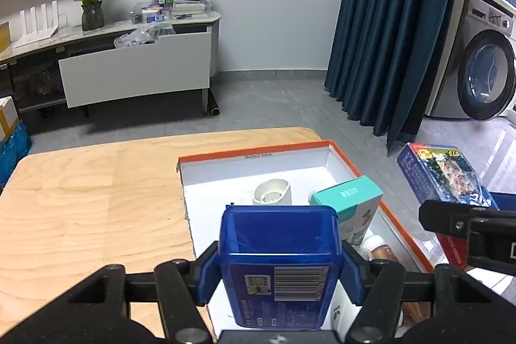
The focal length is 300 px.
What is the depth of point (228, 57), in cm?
157.4
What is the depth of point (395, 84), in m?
1.208
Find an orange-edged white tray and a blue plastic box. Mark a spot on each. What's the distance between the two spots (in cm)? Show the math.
Orange-edged white tray: at (337, 157), depth ≈ 44.4 cm
Blue plastic box: at (279, 258), depth ≈ 12.4 cm
Difference in the image plane ≈ 11.0 cm
Depth difference = 44.4 − 12.4 = 32.0 cm
Straight-line distance = √(difference in the image plane² + depth difference²) = √(11.0² + 32.0²) = 33.8 cm
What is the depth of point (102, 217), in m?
0.345
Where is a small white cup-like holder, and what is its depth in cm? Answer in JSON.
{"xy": [272, 191], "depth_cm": 34.5}
